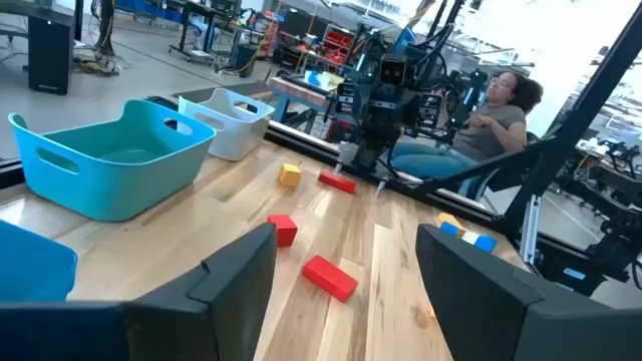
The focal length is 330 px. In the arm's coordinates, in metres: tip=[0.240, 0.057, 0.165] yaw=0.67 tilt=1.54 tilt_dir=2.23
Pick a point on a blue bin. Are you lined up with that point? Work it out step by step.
Blue bin: pixel (105, 166)
Going straight down, the gripper lands: below the image
Error right in the image ≈ -0.187 m
Error up in the image ≈ 0.186 m
Image right, in the arm's axes = (cos(yaw), sin(yaw)) = (cos(0.67), sin(0.67)) = (0.784, 0.621)
Image up, in the arm's axes = (-sin(yaw), cos(yaw)) = (-0.621, 0.784)
Move = error right · image right + error up · image up = -0.187 · (0.784, 0.621) + 0.186 · (-0.621, 0.784) = (-0.262, 0.030) m
Target = tip + move = (0.240, 0.057) + (-0.262, 0.030) = (-0.022, 0.087) m
Length of the move = √((-0.262)² + 0.030²) = 0.264 m
Lined up (within 0.02 m)? 0.264 ≥ 0.02, so no
